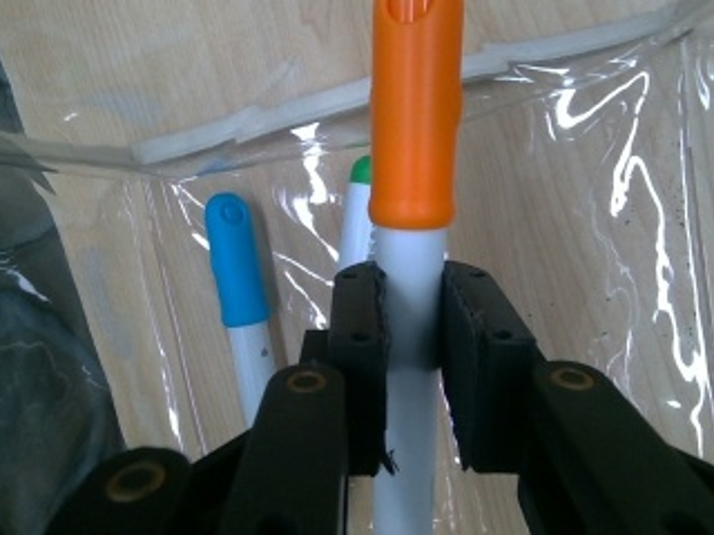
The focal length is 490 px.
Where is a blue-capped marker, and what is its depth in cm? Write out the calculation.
Location: (235, 261)
Edges: (222, 311), (266, 303)
Apparent size = √((266 − 222)² + (311 − 303)²) = 45 px
Physical size ≈ 1.6 cm
Distance = focal length × physical size / apparent size = 490 × 1.6 / 45 = 17.4 cm
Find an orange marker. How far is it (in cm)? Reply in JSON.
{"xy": [418, 25], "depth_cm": 8.8}
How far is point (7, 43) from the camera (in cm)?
18.7
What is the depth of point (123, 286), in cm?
19.2
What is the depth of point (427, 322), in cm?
10.3
